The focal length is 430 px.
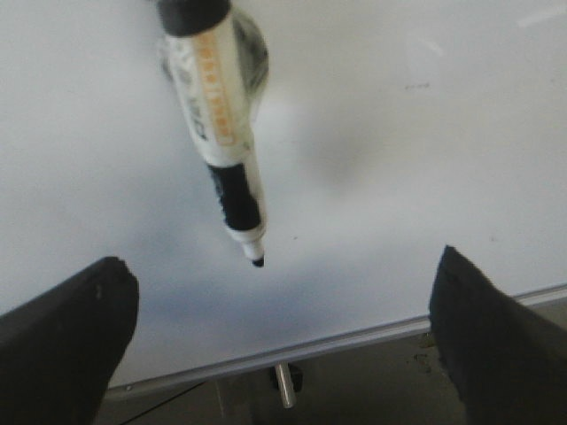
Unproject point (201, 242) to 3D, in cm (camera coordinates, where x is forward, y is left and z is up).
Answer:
(18.4, 3.5, -2.1)

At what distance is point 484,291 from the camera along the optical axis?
8.7cm

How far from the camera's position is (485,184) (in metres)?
0.167

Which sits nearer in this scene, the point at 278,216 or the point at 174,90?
the point at 174,90

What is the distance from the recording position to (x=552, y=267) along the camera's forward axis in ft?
0.686

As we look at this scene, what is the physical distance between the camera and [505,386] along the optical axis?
74 mm

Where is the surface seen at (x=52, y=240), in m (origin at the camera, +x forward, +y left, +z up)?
(0.177, 0.094, -0.019)

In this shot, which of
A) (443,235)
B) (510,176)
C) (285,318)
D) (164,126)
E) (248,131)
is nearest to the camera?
(248,131)

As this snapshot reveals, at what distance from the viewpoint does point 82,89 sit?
0.131 metres

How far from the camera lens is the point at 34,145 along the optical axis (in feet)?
0.474

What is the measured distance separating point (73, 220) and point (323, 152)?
101 millimetres

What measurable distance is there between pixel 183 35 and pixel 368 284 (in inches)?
6.17

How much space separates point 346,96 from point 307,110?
0.51 inches

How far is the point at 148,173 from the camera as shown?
0.509 ft

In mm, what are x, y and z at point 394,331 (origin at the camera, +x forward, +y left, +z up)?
(234, -59, -74)

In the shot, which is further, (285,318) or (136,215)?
(285,318)

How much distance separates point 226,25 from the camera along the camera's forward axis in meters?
0.098

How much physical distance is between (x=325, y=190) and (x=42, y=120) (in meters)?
0.098

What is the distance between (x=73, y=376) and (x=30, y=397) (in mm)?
10

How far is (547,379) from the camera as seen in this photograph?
2.59 inches

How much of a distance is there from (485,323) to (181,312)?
170 millimetres

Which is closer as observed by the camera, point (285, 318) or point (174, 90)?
point (174, 90)

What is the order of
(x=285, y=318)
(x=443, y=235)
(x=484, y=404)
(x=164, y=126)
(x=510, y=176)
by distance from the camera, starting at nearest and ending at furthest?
(x=484, y=404), (x=164, y=126), (x=510, y=176), (x=443, y=235), (x=285, y=318)
